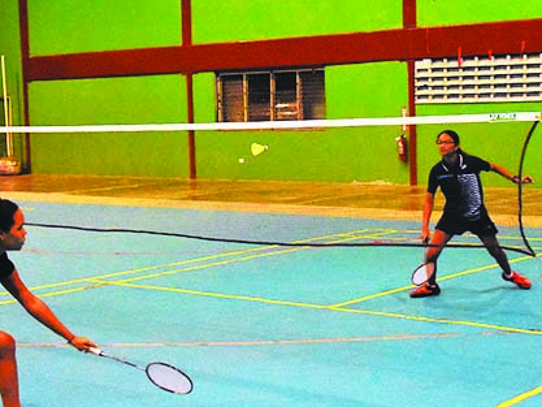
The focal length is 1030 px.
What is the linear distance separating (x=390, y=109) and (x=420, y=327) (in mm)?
15652

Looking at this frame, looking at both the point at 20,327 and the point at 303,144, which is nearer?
the point at 20,327

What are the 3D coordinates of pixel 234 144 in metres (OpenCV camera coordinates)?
(-0.96, -1.56, 27.61)

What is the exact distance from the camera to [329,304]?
10.5 metres

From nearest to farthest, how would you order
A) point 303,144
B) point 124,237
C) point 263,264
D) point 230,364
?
1. point 230,364
2. point 263,264
3. point 124,237
4. point 303,144

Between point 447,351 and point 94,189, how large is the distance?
19.2 metres

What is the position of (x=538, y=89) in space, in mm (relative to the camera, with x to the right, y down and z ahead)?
(5813, -2485, 22094)

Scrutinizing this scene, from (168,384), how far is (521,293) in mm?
5332

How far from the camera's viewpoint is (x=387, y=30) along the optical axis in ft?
80.1

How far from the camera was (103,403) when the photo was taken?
23.6 ft

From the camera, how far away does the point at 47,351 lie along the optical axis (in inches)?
348

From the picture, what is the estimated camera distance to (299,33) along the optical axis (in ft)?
85.1

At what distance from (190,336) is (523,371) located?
3084 millimetres

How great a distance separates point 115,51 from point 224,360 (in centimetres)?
2273

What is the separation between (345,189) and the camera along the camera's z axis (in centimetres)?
2389

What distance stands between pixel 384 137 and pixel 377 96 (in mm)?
979

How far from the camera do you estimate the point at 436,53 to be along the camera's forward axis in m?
23.6

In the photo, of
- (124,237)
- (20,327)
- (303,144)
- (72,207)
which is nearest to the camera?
(20,327)

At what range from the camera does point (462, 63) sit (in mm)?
23239

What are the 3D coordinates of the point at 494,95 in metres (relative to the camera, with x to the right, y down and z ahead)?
(4.98, -2.40, 22.72)

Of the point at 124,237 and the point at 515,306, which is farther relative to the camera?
the point at 124,237

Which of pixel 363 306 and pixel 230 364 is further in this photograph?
pixel 363 306

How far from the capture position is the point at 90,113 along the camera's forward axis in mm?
30805
